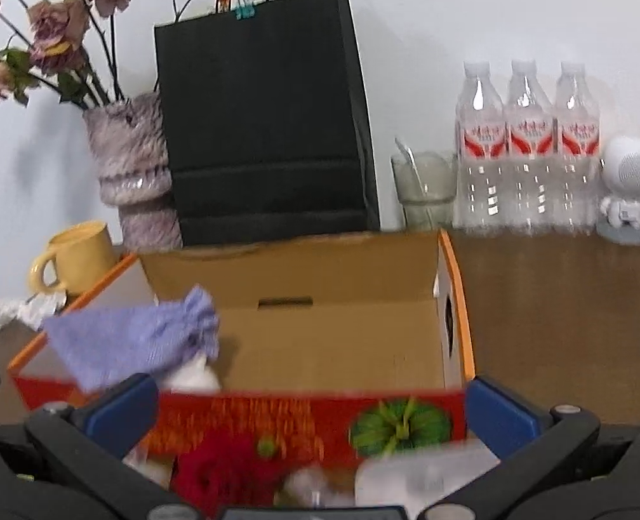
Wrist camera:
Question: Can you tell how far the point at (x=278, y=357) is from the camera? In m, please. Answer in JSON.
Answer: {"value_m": 0.409}

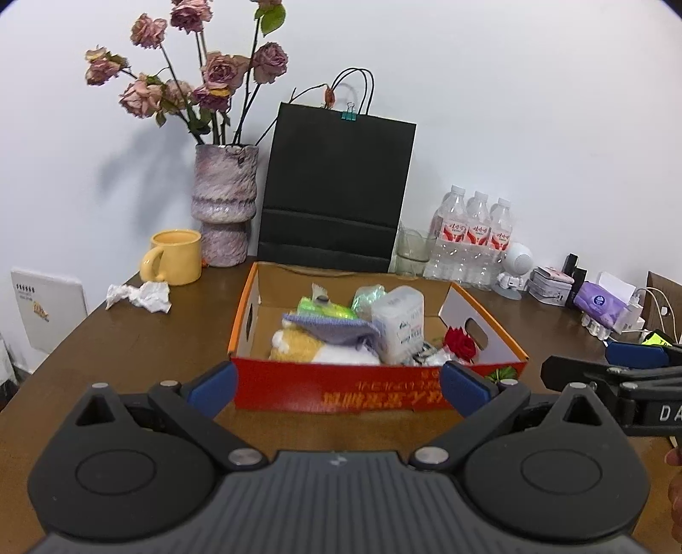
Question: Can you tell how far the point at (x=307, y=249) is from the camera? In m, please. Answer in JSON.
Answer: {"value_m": 0.594}

